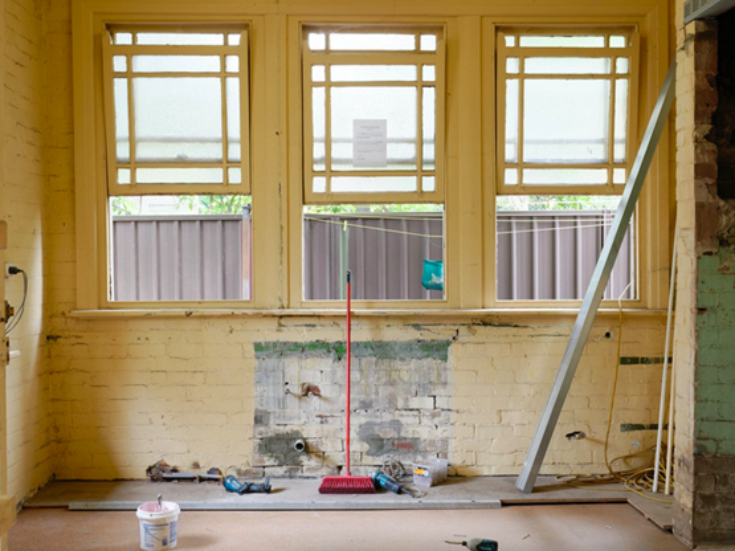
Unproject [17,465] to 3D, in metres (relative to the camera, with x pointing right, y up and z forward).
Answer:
(-1.83, -0.99, 3.57)

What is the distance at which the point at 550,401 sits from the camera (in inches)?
151

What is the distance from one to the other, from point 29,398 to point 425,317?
2254mm

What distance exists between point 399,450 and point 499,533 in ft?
2.92

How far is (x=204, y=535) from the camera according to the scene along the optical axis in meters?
3.28

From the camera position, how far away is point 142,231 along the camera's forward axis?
4.45 m

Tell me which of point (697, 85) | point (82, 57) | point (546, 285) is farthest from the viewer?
point (546, 285)

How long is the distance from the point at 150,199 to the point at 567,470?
10.1 ft

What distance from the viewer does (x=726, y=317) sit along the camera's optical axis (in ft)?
10.4

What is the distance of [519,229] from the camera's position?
15.5 ft

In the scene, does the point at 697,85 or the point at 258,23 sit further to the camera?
the point at 258,23

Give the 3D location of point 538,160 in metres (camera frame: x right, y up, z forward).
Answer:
(1.03, 0.69, 4.14)

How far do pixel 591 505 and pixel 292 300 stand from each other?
2.02 metres

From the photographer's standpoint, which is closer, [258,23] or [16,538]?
[16,538]

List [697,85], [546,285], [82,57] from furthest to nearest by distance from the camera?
[546,285] > [82,57] > [697,85]

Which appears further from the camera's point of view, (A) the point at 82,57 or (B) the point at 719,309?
(A) the point at 82,57

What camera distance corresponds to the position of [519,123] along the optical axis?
410 cm

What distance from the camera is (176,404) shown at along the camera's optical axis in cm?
402

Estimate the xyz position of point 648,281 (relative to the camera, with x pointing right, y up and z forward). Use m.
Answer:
(1.69, -0.04, 4.15)

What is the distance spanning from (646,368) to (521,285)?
0.98m

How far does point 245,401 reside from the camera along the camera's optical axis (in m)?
4.04

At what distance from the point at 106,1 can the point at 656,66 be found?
325 centimetres

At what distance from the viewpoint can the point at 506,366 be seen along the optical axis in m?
4.08
